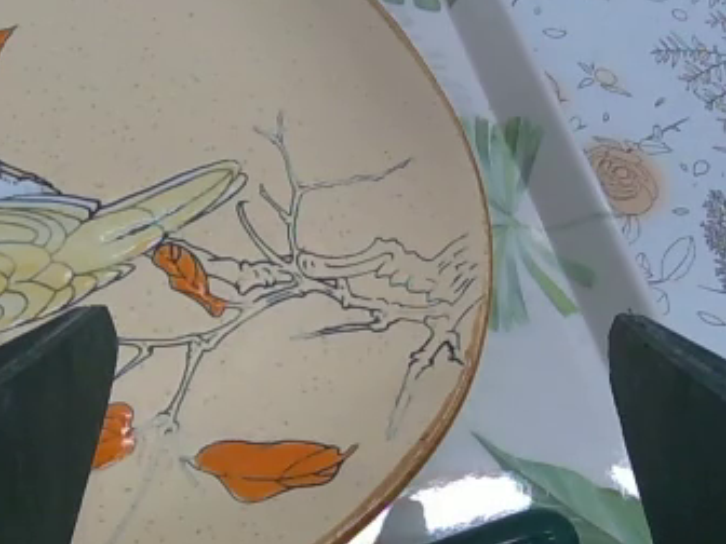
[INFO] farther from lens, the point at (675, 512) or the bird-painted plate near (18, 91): the bird-painted plate near (18, 91)
